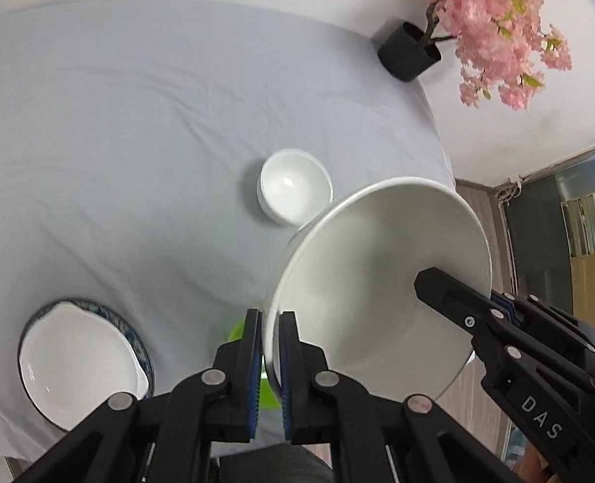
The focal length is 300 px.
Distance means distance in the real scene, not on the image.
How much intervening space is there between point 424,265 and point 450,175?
22.40 inches

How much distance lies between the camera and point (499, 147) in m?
1.257

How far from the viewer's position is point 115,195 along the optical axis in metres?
0.323

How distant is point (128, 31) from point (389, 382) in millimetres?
590

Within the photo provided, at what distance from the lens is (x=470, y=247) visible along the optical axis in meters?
0.147

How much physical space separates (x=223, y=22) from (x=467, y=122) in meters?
1.006

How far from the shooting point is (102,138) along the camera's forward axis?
1.060 feet

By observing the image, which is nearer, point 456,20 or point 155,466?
point 155,466

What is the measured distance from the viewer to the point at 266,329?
101 mm

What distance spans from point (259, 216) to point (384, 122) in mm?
344

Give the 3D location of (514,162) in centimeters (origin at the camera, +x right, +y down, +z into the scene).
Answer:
(137.1, -47.9, 147.5)

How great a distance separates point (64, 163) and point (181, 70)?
0.228 m

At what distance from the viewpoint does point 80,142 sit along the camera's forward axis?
309 millimetres

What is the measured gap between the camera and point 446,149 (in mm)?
1248

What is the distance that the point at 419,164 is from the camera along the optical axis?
1.891 ft

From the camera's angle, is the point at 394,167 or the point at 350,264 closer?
the point at 350,264

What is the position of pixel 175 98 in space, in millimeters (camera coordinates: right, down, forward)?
(-174, -209, 379)

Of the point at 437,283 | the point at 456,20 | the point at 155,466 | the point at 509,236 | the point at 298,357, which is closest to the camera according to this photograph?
the point at 155,466

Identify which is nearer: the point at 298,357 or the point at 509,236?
the point at 298,357

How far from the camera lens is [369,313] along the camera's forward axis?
0.551 ft

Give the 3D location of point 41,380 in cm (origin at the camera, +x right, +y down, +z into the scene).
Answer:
(-30.4, 17.4, 23.6)

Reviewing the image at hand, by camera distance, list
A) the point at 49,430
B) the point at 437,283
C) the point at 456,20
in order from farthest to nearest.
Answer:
1. the point at 456,20
2. the point at 49,430
3. the point at 437,283

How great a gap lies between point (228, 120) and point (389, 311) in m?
0.360
